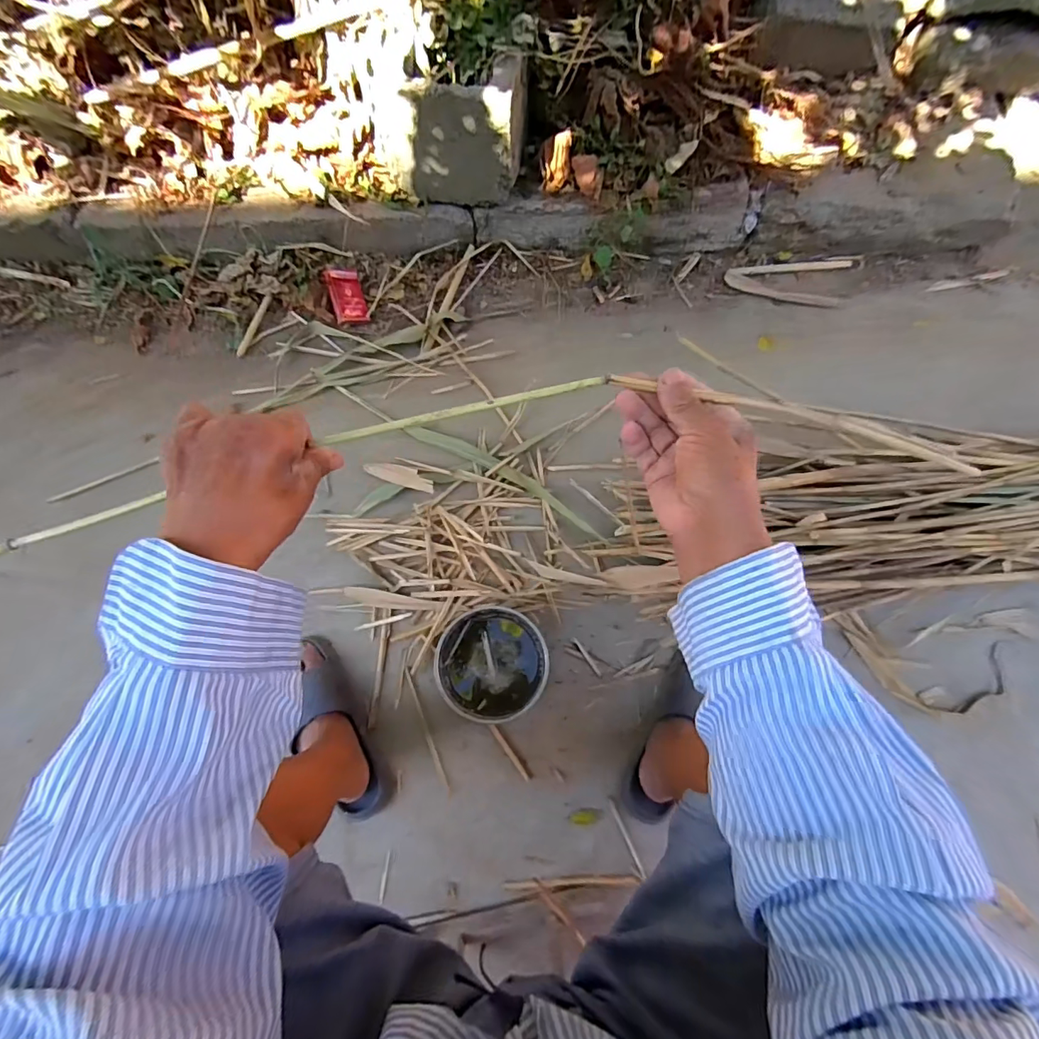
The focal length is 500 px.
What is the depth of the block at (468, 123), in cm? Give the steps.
Opposite edges: (501, 58), (500, 203)
Real span ≈ 23.6 cm
Apparent span = √((501 - 500)² + (203 - 58)²) = 145 px
Distance = focal length × real span / apparent span = 500 × 23.6 / 145 = 81.4 cm
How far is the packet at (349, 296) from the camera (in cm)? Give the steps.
Opposite edges: (338, 269), (355, 324)
Real span ≈ 10.3 cm
Apparent span = √((355 - 338)² + (324 - 269)²) = 58 px
Distance = focal length × real span / apparent span = 500 × 10.3 / 58 = 88.8 cm
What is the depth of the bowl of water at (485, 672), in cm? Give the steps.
Opposite edges: (492, 606), (492, 724)
Real span ≈ 17.7 cm
Apparent span = 724 - 606 = 118 px
Distance = focal length × real span / apparent span = 500 × 17.7 / 118 = 75.0 cm
